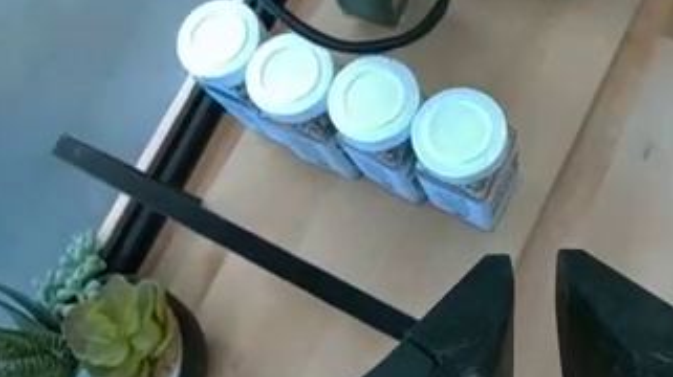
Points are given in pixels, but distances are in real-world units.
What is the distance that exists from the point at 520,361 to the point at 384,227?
0.393 feet

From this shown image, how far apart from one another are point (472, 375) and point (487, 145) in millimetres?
249

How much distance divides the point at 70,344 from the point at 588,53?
1.149 ft

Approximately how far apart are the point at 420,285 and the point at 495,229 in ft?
0.184

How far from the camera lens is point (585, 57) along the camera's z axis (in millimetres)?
412

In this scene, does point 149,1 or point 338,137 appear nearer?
point 338,137

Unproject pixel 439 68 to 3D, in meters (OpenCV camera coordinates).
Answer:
(0.067, -0.079, 0.436)

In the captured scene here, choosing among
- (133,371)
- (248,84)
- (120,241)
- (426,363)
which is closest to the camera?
(426,363)

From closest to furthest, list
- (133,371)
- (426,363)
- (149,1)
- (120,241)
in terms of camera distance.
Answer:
(426,363) < (133,371) < (120,241) < (149,1)

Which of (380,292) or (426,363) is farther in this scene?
(380,292)

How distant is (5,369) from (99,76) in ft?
4.078

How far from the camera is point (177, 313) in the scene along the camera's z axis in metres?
0.433

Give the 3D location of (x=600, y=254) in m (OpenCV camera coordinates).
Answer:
(0.170, 0.043, 0.418)

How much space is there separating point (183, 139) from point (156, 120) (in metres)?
1.003

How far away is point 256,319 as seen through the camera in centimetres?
47.2

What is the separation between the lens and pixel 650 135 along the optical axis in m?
0.428

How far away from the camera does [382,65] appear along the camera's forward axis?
329 mm

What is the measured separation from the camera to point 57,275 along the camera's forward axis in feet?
1.469

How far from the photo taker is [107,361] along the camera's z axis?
405 mm

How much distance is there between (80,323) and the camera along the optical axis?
415 millimetres

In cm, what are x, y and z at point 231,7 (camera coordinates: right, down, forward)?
(-5.2, -9.3, 36.0)

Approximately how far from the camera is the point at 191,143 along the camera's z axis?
51.1 cm

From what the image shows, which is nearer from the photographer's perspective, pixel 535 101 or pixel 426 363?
pixel 426 363
